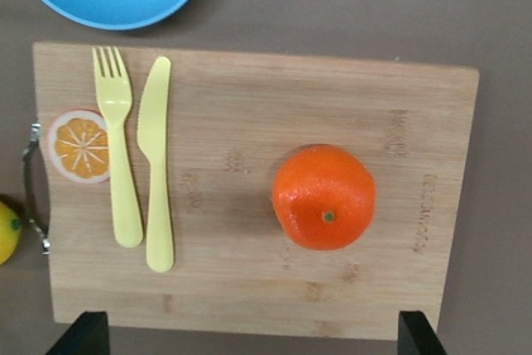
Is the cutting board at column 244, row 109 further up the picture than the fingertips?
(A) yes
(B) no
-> A
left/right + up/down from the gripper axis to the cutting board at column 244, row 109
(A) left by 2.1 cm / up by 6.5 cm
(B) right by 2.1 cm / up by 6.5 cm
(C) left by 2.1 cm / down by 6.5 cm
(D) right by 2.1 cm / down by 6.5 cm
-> A
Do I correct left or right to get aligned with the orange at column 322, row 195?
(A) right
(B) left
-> A
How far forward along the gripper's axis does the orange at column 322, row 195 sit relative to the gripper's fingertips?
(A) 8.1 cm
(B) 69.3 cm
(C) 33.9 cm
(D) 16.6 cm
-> D
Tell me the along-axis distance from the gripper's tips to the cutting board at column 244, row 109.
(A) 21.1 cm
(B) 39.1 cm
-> A
